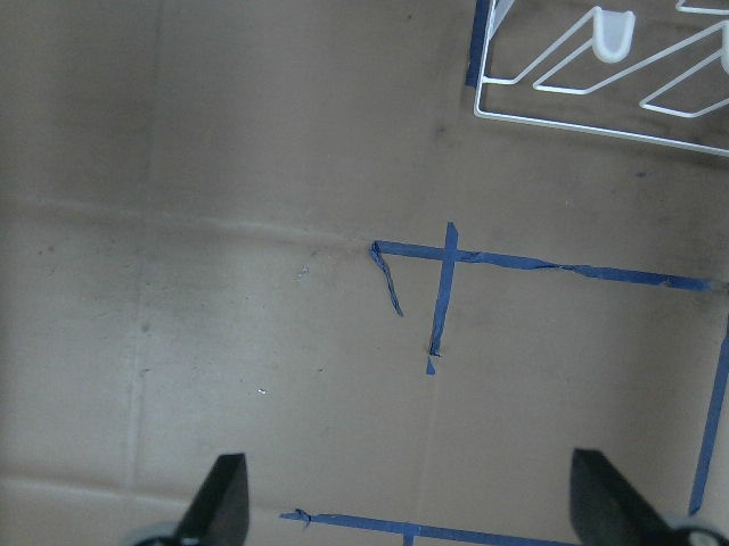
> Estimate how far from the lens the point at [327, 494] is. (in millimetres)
456 mm
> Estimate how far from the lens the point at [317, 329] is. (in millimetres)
441 mm
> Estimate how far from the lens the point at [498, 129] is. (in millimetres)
421 mm
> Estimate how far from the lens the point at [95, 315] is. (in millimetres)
444 mm
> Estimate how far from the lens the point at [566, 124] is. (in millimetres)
417 mm
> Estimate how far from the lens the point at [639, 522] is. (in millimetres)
110 mm
